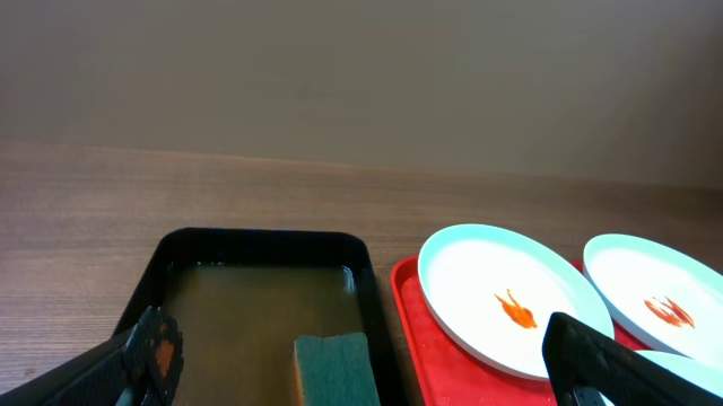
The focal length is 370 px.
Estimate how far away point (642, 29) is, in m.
0.589
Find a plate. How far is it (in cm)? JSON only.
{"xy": [490, 270], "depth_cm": 38.6}
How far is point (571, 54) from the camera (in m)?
0.587
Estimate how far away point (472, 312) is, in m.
0.333
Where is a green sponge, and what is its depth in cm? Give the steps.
Position in the image: (332, 367)
Opposite edges: (295, 373), (370, 369)
Size in the image = √((370 − 295)² + (373 − 369)²) = 75 px
Physical size ≈ 5.1 cm
Distance = focal length × physical size / size in the image = 370 × 5.1 / 75 = 25.2 cm
